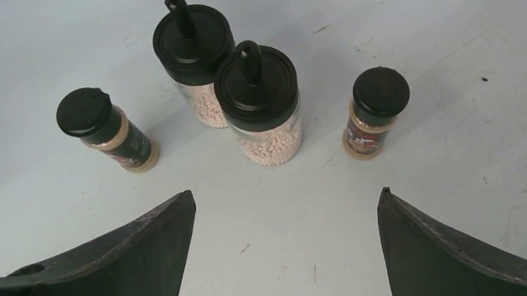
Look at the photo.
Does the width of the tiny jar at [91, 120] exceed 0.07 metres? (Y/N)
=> N
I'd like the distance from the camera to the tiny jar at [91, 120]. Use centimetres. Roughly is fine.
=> 26
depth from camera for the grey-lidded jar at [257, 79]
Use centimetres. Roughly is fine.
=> 25
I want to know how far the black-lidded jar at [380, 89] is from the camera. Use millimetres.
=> 262
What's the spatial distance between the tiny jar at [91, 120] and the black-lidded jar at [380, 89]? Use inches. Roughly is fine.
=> 8
